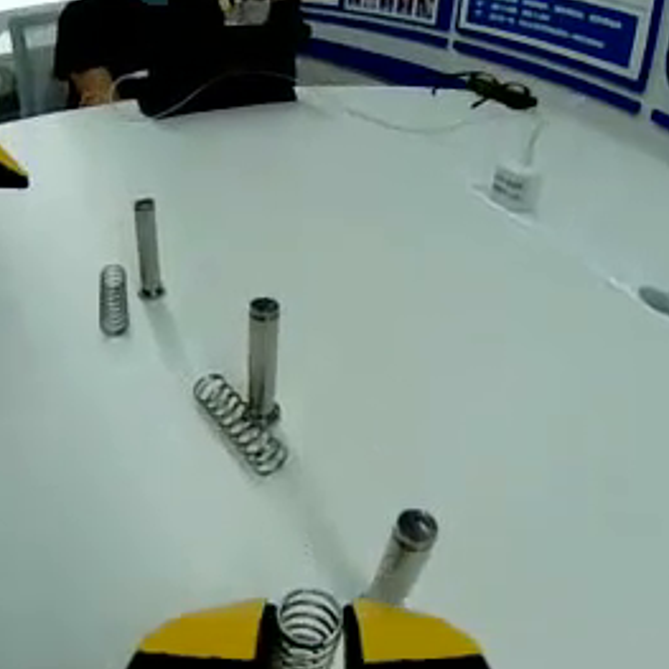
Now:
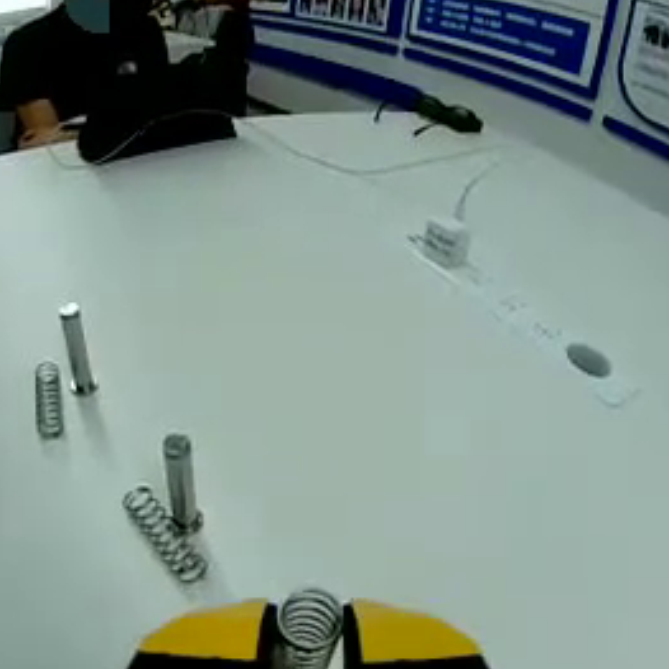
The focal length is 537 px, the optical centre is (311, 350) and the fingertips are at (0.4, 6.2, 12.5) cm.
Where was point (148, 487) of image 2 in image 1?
[221, 373]
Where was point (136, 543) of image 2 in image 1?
[205, 434]
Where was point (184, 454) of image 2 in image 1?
[271, 317]
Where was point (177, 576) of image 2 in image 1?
[253, 467]
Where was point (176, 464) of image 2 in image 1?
[261, 328]
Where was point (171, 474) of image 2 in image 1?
[254, 340]
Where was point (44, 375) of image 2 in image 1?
[109, 276]
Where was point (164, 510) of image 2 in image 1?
[239, 395]
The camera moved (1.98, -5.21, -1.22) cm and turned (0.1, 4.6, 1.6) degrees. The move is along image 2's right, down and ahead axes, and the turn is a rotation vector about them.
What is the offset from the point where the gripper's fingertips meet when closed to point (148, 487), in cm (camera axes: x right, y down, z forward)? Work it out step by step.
In image 1: (221, 373)
Lens distortion: small
Corrected for the turn = (221, 373) rotated by (-0.1, -4.6, -1.6) degrees = (177, 377)
Parallax in y = 377 - 487 = -110 px
Pixels from centre = 377 - 350 = 27 px
Depth = (focal length * move down - pixels from centre * move ahead) / parallax = (537 * (-5.21) - 27 * (-1.22)) / (-110) = (-2797.77 - (-32.94)) / (-110) = -2764.83 / (-110) = 25.1 cm
Right of the camera ~ -8.1 cm
Down from the camera ~ 6.8 cm
Offset = (right, down, depth) - fingertips = (-8.1, 6.8, 25.1) - (0.4, 6.2, 12.5) = (-8.5, 0.6, 12.6) cm
If I closed now, would that point be between the fingertips? no
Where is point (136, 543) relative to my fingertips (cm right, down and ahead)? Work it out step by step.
In image 1: (205, 434)
Lens distortion: too large to triangulate
Depth ~ 23.0 cm
Right of the camera ~ -8.2 cm
Down from the camera ~ 9.0 cm
Offset = (right, down, depth) - fingertips = (-8.2, 9.0, 23.0) - (0.4, 6.2, 12.5) = (-8.6, 2.8, 10.5) cm
If I closed now, would that point be between the fingertips? no
